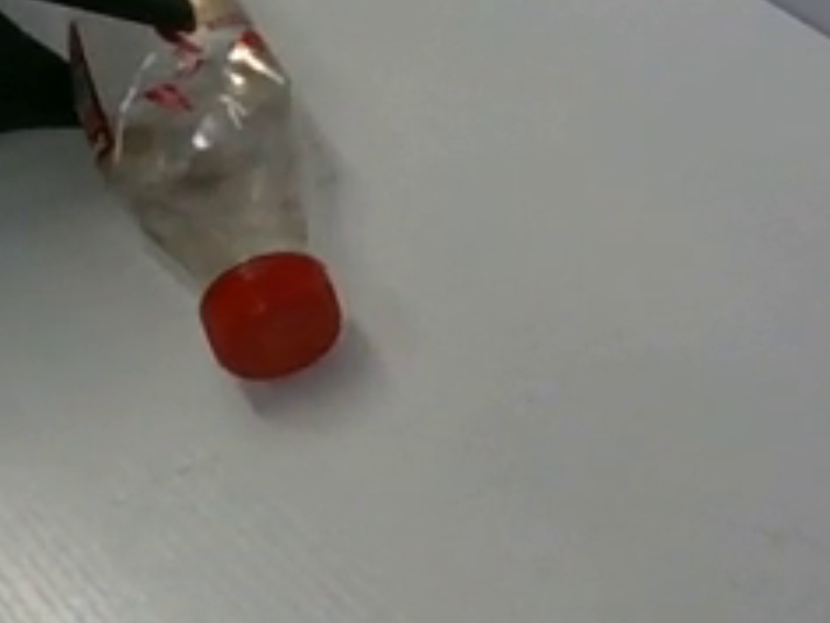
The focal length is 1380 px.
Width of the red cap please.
38 mm.

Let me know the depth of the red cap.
401 mm.

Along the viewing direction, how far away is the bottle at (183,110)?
427 mm.

